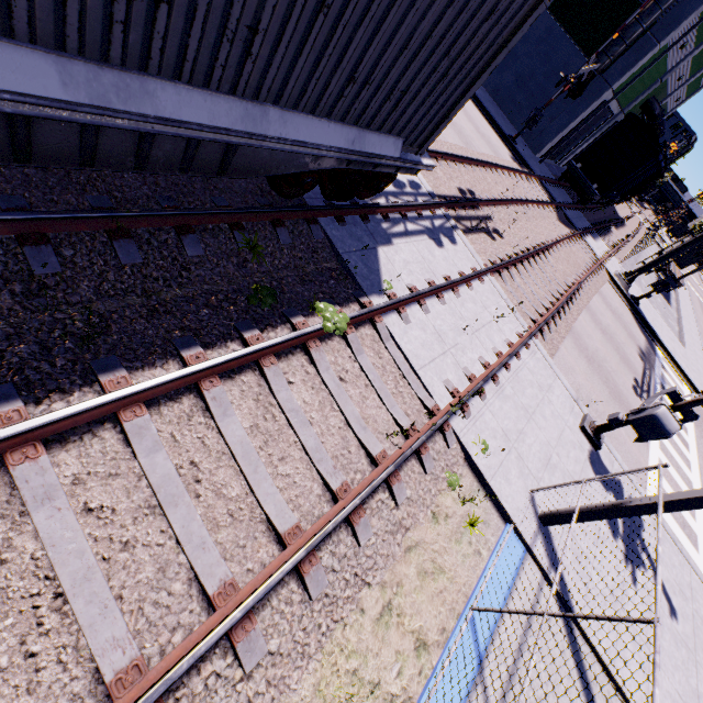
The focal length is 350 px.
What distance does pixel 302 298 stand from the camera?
533 centimetres

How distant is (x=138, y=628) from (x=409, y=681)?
2.84 metres

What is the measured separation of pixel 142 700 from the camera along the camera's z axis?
233 cm

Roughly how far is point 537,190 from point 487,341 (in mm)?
16604

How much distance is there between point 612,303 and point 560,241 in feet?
15.7

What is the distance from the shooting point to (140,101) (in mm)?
2971

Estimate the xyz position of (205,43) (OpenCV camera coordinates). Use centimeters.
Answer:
(-125, -265, 302)

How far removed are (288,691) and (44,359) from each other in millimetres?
3666

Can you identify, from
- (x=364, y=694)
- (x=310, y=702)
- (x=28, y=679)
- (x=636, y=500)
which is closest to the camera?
(x=28, y=679)

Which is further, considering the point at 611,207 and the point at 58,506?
the point at 611,207

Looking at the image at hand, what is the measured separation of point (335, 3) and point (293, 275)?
314 centimetres

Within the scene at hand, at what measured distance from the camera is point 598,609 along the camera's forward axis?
5.86 m

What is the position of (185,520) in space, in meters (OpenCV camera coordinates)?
(-1.48, 1.50, 3.13)

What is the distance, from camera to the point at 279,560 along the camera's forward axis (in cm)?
333

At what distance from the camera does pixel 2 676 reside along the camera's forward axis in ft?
7.35

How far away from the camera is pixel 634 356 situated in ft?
52.3

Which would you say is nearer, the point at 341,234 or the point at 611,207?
the point at 341,234

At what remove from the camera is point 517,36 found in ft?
16.7

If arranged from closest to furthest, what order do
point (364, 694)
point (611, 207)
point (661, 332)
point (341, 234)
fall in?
1. point (364, 694)
2. point (341, 234)
3. point (661, 332)
4. point (611, 207)

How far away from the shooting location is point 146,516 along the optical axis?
304cm

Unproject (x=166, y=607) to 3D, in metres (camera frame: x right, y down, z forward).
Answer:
(-1.49, 2.07, 2.84)

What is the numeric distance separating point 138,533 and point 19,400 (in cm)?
144

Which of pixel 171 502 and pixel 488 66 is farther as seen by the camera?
pixel 488 66
